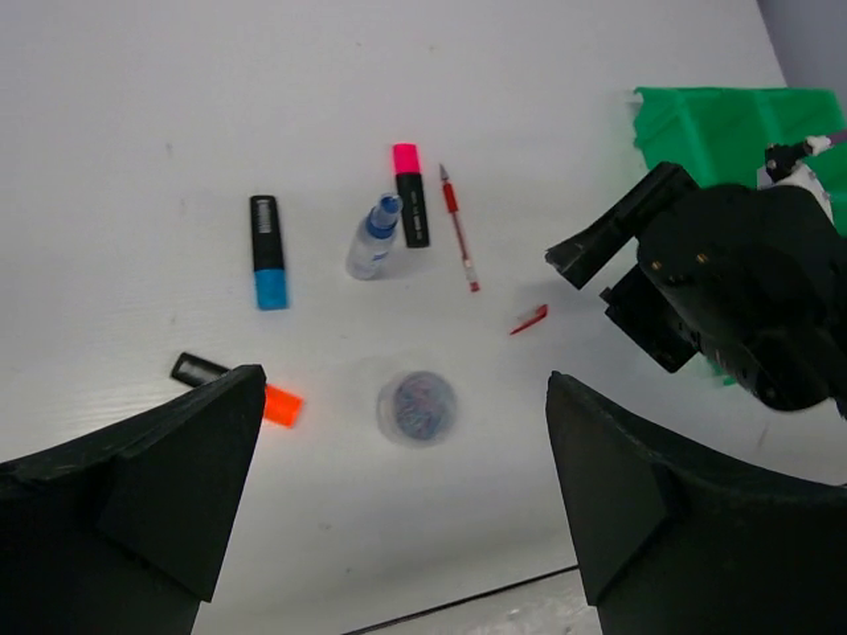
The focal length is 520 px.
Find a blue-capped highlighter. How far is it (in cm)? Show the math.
Position in the image: (269, 261)
Endpoints: (262, 196), (273, 308)
Apparent size = √((273 - 262)² + (308 - 196)²) = 113 px
Physical size ≈ 10.3 cm
Distance from the camera = focal length · physical size / apparent size = 520 · 10.3 / 113 = 47.4 cm
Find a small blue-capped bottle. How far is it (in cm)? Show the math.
Position in the image: (375, 234)
Endpoints: (357, 229), (392, 243)
Apparent size = √((392 - 357)² + (243 - 229)²) = 38 px
Physical size ≈ 2.8 cm
Distance from the camera = focal length · physical size / apparent size = 520 · 2.8 / 38 = 38.3 cm
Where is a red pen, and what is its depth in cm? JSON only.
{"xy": [445, 177], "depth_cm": 52.9}
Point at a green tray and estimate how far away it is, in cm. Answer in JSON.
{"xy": [712, 131], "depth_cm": 63.1}
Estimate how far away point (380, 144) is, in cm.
52.0
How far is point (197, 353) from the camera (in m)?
0.43
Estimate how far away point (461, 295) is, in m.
0.51
